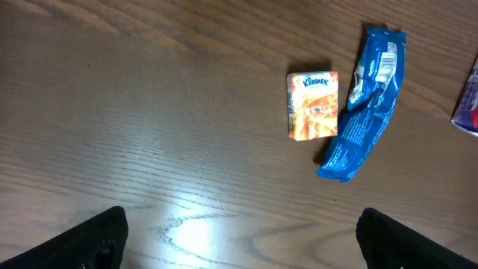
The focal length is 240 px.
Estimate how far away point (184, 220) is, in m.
0.299
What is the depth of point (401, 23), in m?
0.297
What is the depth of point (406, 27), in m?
0.300
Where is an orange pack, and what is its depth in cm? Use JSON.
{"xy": [312, 87], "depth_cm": 25.9}
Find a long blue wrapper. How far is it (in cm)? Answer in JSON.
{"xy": [379, 72], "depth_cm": 27.0}
